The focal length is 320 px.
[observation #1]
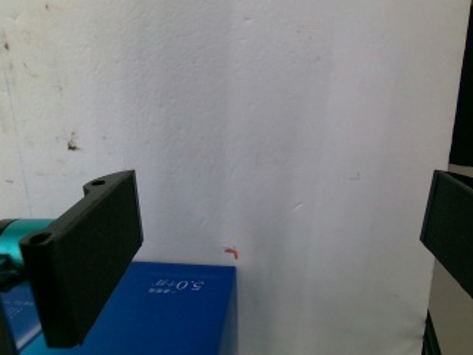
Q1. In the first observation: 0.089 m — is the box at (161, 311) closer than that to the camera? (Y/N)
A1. N

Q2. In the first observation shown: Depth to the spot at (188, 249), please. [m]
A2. 0.236 m

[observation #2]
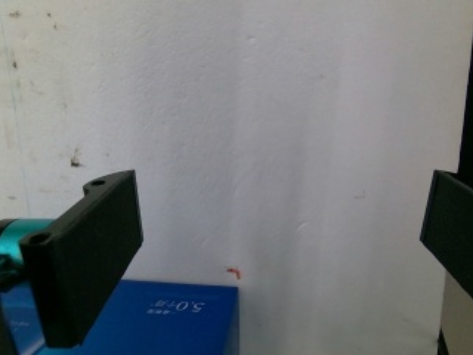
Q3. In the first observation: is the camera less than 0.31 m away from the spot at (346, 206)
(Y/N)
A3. Y

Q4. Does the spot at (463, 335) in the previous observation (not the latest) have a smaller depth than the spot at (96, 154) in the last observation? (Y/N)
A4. N

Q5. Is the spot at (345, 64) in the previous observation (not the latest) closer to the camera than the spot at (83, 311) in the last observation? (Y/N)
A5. N

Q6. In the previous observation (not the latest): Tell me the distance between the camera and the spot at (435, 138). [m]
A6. 0.201 m

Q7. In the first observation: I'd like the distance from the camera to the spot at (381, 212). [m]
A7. 0.215 m

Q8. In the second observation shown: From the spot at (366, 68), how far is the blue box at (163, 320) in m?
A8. 0.198 m

